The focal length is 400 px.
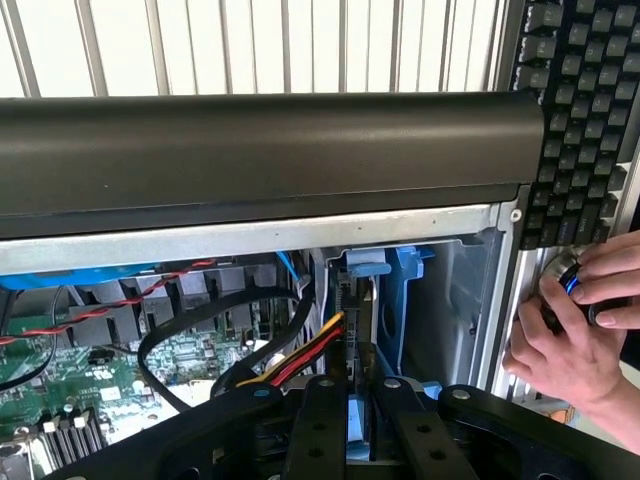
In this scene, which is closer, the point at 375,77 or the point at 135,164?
the point at 135,164

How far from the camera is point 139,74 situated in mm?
256

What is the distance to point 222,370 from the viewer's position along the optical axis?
0.32m

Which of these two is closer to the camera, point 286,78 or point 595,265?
point 286,78

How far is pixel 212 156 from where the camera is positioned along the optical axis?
0.381 feet

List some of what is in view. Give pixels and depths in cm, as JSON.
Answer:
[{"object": "disk", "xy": [360, 310], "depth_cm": 17.0}, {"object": "keyboard", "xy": [581, 121], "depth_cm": 29.4}]

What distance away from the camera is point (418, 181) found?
0.434 ft

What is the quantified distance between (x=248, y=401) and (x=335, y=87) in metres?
0.24

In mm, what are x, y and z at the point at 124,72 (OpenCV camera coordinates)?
(-127, -112, 253)

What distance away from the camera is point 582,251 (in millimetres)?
373

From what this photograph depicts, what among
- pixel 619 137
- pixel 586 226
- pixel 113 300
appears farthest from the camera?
pixel 586 226

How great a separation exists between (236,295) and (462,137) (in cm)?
12.8

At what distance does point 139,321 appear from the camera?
21.4 cm

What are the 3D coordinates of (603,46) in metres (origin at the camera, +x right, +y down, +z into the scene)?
(0.199, -0.139, 0.273)

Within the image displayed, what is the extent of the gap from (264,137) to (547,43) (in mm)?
244

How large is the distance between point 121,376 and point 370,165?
281 millimetres

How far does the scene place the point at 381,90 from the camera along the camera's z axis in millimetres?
291

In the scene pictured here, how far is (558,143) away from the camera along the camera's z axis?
0.29 meters
